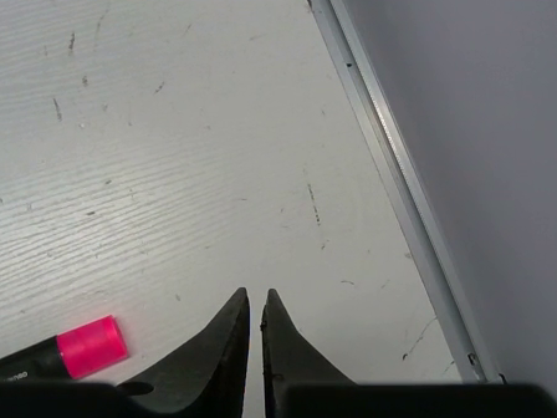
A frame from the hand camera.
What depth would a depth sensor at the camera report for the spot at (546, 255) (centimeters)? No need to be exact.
roughly 31 cm
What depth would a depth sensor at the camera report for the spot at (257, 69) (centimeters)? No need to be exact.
roughly 34 cm
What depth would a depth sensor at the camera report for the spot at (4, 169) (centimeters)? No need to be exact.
roughly 29 cm
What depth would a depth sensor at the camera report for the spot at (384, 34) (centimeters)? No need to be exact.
roughly 37 cm
